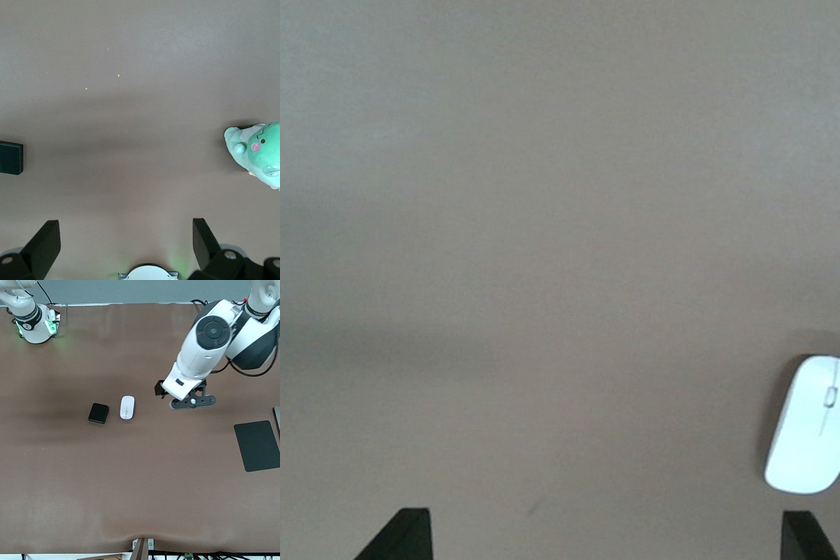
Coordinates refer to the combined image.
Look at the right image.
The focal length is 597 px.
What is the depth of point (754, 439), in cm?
46.2
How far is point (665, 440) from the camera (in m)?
0.456
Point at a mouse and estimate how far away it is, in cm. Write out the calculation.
Location: (819, 421)
Edge pixels: (797, 493), (839, 358)
Span in the image = √((839 − 797)² + (493 − 358)²) = 141 px
Physical span ≈ 11.1 cm
Distance from the camera = focal length × physical span / span in the image = 597 × 11.1 / 141 = 47.0 cm
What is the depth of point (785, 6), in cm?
38.7
